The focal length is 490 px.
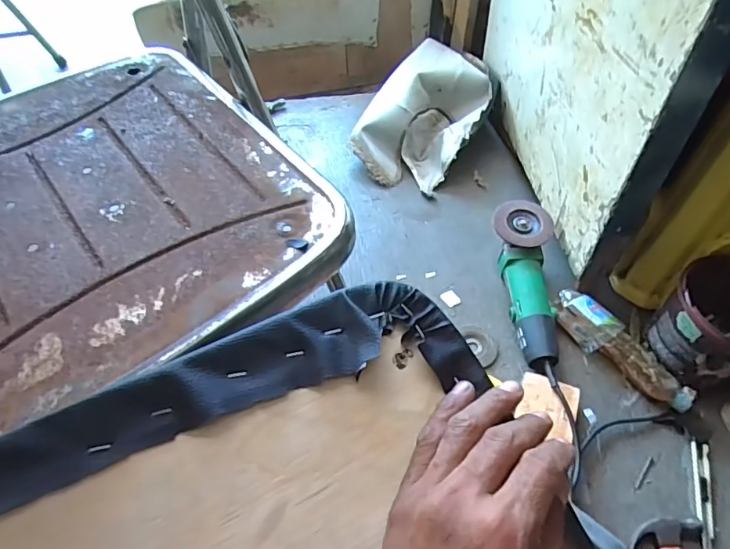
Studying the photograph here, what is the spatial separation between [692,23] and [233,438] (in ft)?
1.81

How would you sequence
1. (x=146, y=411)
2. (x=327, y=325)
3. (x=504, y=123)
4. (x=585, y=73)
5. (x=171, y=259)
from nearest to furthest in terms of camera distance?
(x=146, y=411), (x=327, y=325), (x=171, y=259), (x=585, y=73), (x=504, y=123)

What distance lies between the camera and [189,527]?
249mm

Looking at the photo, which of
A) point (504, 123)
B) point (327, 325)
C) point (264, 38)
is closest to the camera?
point (327, 325)

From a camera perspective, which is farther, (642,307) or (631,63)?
(642,307)

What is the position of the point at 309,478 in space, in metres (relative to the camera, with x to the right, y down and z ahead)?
(-0.030, 0.110, 0.266)

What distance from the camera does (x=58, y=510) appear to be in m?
0.24

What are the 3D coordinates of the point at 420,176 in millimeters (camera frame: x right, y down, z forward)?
(110, -197, 983)

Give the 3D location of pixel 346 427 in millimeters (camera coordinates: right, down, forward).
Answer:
(-10, 87, 278)

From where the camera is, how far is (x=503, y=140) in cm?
102.6

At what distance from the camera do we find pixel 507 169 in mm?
990

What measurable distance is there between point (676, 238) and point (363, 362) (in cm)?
63.5

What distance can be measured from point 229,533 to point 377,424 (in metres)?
0.09

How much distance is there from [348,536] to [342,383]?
80 mm

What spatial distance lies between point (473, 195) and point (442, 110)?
20.9 centimetres

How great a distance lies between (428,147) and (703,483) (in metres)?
0.73

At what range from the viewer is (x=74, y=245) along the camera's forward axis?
1.246 ft

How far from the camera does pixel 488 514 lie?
0.22 meters

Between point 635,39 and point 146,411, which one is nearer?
point 146,411

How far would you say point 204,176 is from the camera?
42.2cm

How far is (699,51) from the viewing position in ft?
1.57

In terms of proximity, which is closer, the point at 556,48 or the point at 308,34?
the point at 556,48

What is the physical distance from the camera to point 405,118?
97.7 centimetres
